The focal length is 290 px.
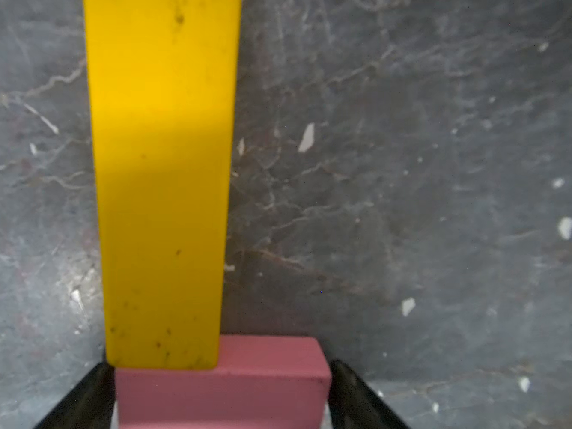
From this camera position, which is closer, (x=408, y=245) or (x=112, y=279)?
(x=112, y=279)

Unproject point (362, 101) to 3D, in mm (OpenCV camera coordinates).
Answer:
(18, -27, 79)

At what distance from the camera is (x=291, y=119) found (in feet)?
0.248

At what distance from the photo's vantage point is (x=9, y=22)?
0.053 m

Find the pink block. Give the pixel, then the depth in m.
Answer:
(221, 402), 0.080 m

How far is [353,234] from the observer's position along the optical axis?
0.296 feet

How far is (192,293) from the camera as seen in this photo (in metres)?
0.069

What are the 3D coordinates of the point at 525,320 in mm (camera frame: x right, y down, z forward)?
(77, 33, 115)

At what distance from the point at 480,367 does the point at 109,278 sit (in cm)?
12.6

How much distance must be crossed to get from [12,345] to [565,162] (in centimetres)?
17.0

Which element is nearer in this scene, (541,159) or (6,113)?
(6,113)

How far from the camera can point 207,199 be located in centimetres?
6.3

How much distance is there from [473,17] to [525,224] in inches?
2.29

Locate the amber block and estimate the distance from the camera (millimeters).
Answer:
(162, 153), 58 millimeters

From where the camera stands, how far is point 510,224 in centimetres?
10.1

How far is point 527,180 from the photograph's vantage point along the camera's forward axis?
0.320 ft

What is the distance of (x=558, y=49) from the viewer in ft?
0.286

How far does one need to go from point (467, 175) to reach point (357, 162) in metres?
0.032
